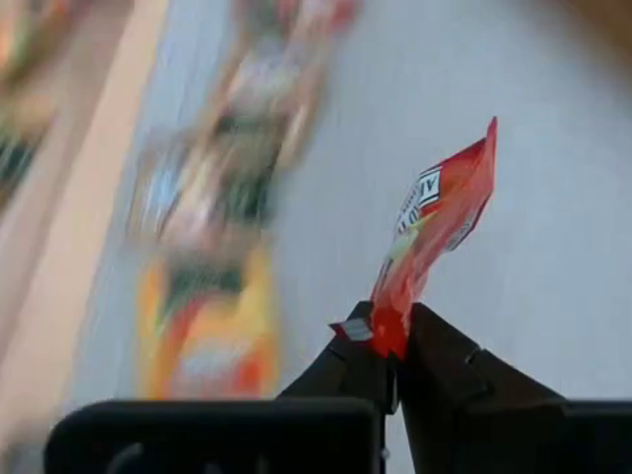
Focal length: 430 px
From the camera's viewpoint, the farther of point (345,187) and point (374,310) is point (345,187).
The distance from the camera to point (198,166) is two hundred fifty-one millimetres.
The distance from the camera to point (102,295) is two hundred twenty-eight millimetres.
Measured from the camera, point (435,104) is two hundred sixty-two millimetres away.
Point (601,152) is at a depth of two hundred forty-five millimetres.
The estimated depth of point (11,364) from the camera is two hundred eighteen millimetres.
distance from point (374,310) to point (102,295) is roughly one hundred eighty-four millimetres
